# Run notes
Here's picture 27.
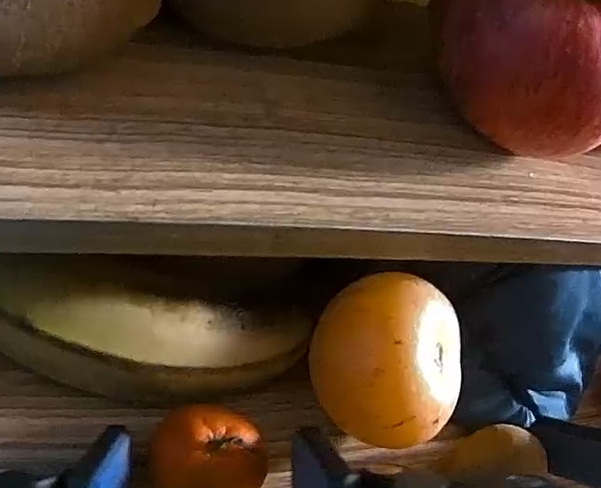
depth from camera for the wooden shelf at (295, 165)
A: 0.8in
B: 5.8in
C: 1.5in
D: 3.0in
B
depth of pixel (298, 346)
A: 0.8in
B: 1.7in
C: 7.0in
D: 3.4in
C
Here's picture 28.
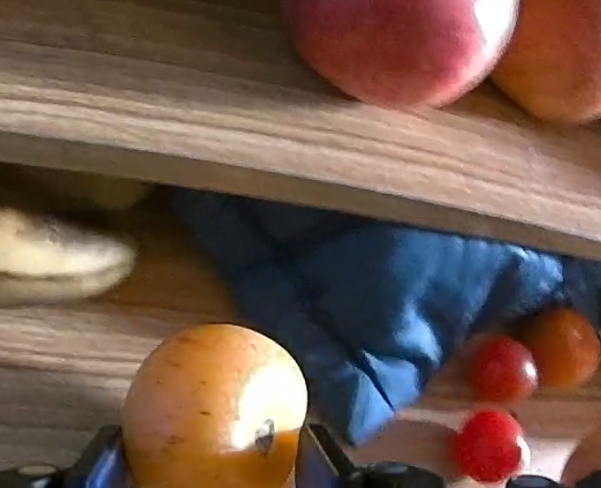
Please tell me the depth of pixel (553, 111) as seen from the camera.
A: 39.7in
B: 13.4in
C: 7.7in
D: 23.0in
C
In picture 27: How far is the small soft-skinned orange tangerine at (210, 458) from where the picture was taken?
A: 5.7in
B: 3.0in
A
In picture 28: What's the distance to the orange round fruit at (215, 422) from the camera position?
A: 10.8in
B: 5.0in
B
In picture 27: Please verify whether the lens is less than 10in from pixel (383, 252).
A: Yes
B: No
A
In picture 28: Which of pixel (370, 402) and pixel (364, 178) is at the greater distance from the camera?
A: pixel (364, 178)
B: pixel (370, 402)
B
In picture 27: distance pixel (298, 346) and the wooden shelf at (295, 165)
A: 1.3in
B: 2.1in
B
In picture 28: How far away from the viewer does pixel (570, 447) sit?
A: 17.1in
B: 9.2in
B
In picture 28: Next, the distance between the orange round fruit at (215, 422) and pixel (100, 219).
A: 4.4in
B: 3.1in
B
